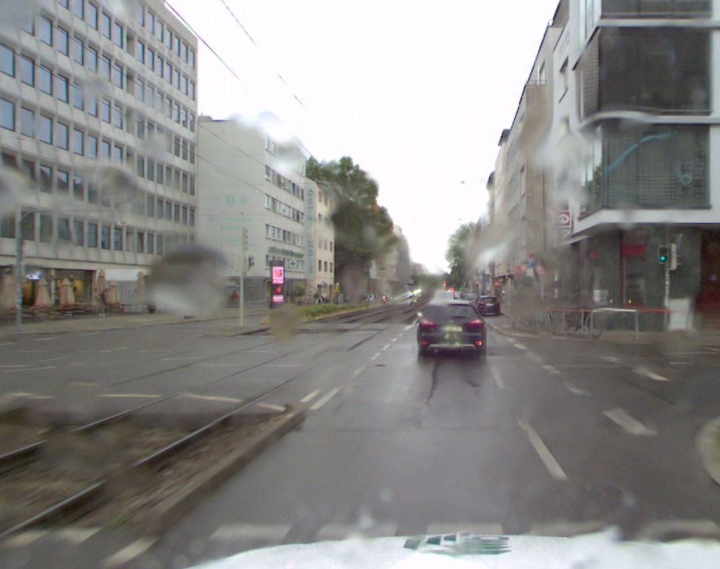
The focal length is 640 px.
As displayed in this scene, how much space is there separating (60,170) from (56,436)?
44006 millimetres

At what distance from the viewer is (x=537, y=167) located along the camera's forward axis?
39.2 m

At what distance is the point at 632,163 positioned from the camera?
21.3 metres

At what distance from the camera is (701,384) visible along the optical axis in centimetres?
1035

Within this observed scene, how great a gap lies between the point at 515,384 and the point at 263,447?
5.98 m

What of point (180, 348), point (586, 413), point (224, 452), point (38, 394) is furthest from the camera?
point (180, 348)

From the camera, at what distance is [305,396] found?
1040 cm

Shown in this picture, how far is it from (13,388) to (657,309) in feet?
62.7

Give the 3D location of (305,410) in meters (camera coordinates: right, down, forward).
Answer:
(-0.66, 1.65, 8.66)

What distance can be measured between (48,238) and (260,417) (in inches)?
1710

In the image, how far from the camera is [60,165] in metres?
48.2

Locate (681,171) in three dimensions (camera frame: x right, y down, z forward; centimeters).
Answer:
(1126, -389, 2111)

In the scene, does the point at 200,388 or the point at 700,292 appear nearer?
the point at 200,388

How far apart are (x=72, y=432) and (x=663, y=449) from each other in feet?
23.9

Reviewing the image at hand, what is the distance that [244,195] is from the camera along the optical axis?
71.5m

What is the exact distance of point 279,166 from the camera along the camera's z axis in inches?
3045

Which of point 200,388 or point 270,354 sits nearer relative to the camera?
point 200,388

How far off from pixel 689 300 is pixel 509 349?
8.07 m

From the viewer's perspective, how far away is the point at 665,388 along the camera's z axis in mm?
9955

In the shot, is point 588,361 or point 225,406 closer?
point 225,406

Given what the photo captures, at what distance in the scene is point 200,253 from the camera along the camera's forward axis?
7211cm

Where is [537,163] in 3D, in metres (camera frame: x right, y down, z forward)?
(11.28, -7.46, 39.14)

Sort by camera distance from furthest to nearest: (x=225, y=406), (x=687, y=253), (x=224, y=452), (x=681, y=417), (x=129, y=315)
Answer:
(x=129, y=315) → (x=687, y=253) → (x=225, y=406) → (x=681, y=417) → (x=224, y=452)
